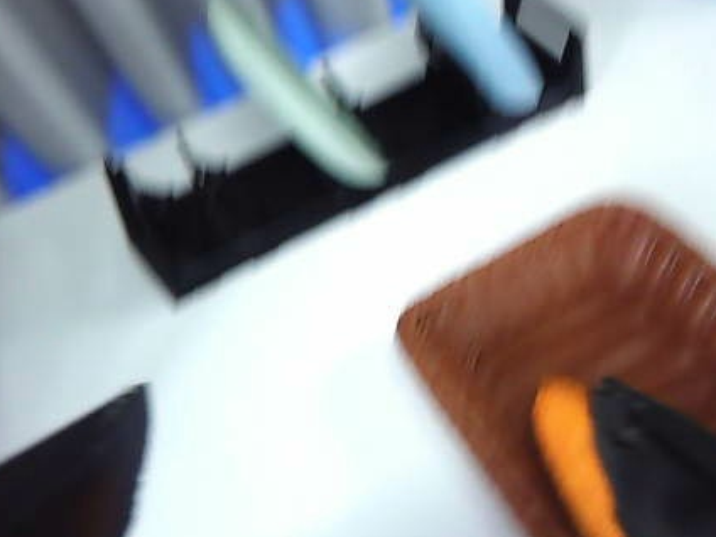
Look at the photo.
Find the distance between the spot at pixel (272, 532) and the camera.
About 19.7in.
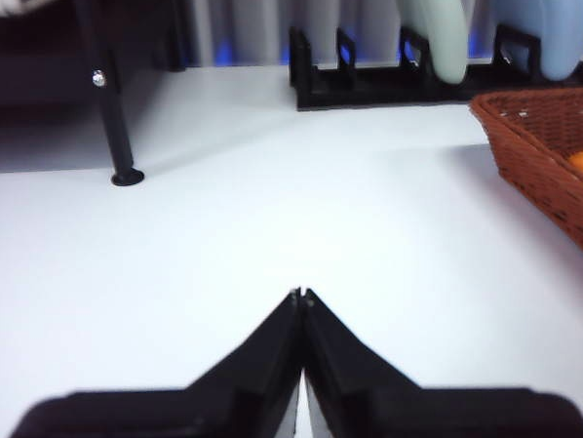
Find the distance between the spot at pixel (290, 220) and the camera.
About 13.9in.
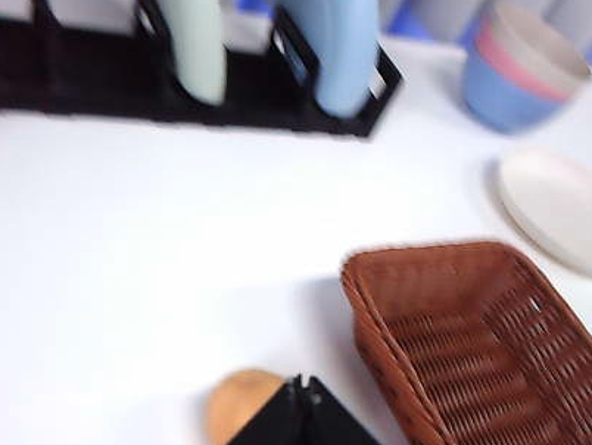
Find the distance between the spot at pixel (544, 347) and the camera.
About 20.2in.
